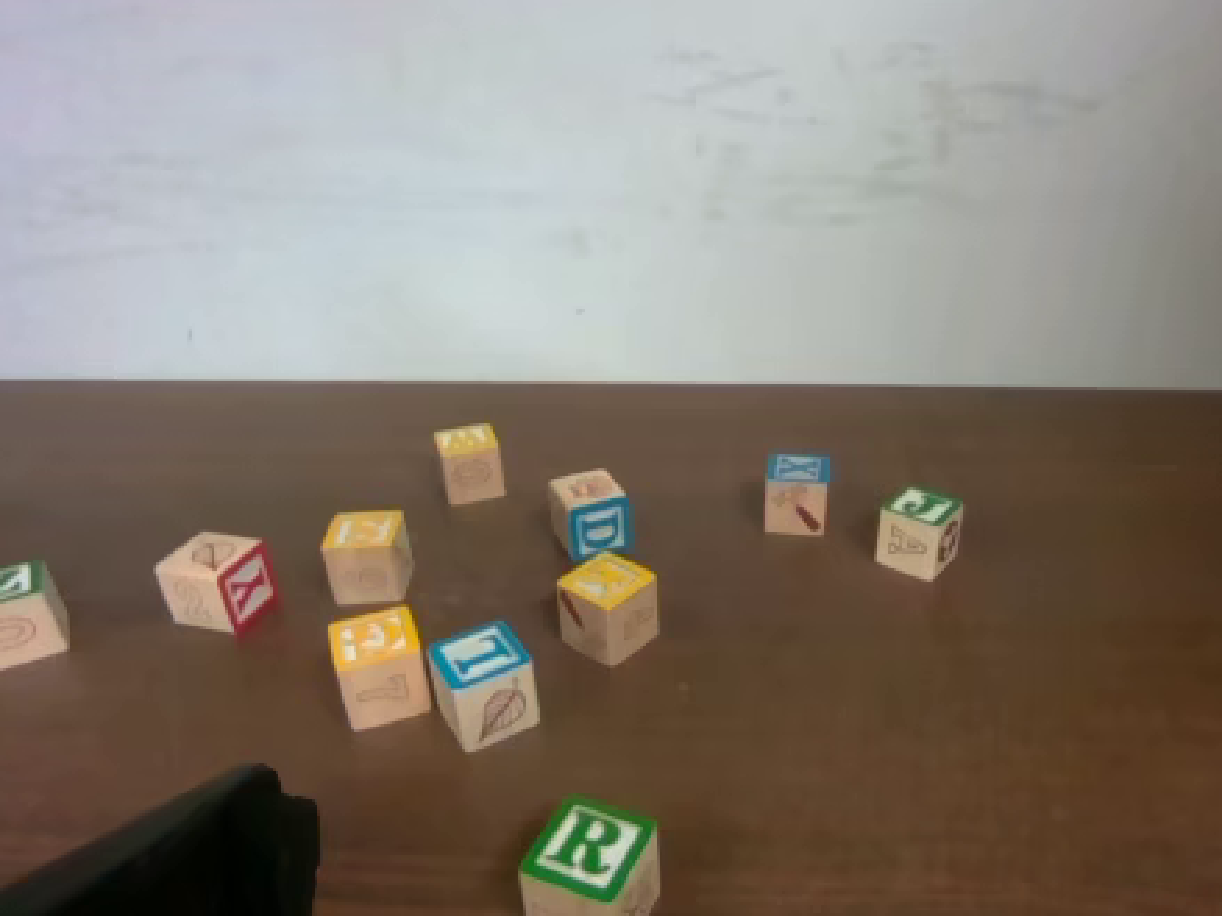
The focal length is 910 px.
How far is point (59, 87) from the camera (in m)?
0.528
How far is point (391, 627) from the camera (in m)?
0.341
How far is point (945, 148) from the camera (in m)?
0.551
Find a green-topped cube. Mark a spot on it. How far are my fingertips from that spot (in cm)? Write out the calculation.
Where the fingertips would meet: at (730, 822), depth ≈ 9.5 cm
Green-topped cube: at (922, 516), depth ≈ 42.1 cm
Forward = object depth - fingertip depth = 42.1 - 9.5 = 32.6 cm
Right of the fingertips ≈ 8.9 cm
Down from the fingertips ≈ -2.3 cm
Total distance = √(forward² + right² + down²) = √(32.6² + 8.9² + (-2.3)²) = 33.9 cm
